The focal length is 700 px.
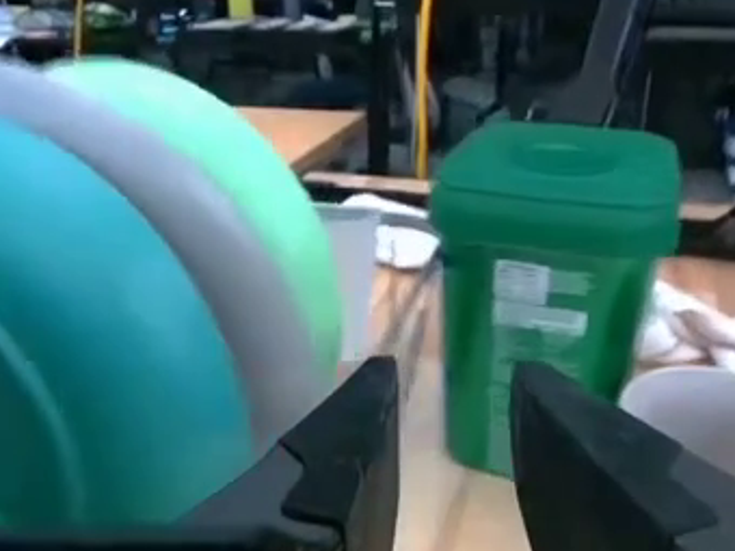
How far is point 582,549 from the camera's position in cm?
7.7

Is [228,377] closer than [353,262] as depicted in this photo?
Yes

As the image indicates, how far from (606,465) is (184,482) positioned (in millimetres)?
212

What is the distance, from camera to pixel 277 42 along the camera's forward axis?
8.812 feet

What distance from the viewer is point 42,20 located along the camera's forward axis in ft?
8.64

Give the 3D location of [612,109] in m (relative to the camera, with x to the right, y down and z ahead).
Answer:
(0.248, -0.168, 0.700)

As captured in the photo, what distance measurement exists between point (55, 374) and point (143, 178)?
0.249ft

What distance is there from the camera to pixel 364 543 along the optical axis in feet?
0.23

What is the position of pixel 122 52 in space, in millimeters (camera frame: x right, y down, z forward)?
(-1038, -943, 2959)

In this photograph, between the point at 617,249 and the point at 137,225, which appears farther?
the point at 617,249

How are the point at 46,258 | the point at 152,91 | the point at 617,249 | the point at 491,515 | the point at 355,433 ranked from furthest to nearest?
1. the point at 491,515
2. the point at 617,249
3. the point at 152,91
4. the point at 46,258
5. the point at 355,433

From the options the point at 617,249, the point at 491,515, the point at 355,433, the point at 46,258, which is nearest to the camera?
the point at 355,433

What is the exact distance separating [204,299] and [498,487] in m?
0.26

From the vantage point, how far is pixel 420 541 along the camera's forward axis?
0.40 m

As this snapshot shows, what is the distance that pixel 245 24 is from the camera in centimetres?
275.8

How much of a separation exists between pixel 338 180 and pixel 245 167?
724 mm

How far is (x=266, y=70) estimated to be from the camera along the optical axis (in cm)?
285.4

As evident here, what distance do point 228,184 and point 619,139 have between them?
28.2cm

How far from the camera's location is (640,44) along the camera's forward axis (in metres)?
0.72

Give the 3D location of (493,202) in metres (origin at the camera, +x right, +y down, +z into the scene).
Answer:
(0.066, -0.038, 0.363)

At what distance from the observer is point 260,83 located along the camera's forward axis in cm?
287.3

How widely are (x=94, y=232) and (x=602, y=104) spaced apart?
58.5 cm

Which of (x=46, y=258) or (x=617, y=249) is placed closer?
(x=46, y=258)
